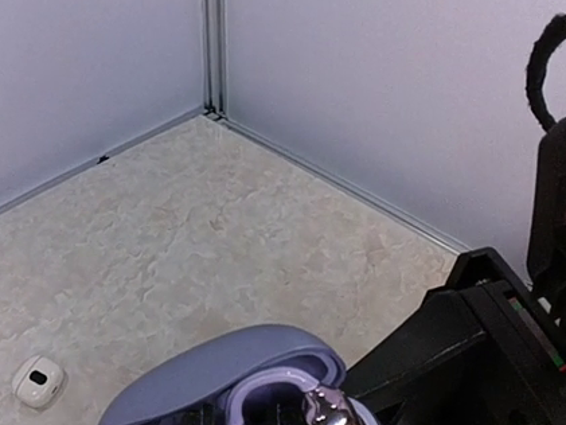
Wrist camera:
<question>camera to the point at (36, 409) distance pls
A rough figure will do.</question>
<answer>Looks like 40 cm.</answer>
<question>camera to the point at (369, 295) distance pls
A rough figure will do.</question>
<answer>Looks like 54 cm.</answer>
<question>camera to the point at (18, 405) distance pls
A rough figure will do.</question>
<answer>Looks like 40 cm.</answer>
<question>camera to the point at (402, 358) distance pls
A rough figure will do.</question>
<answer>Looks like 12 cm.</answer>
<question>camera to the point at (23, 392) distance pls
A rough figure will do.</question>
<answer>Looks like 39 cm.</answer>
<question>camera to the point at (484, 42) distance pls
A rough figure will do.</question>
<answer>Looks like 52 cm.</answer>
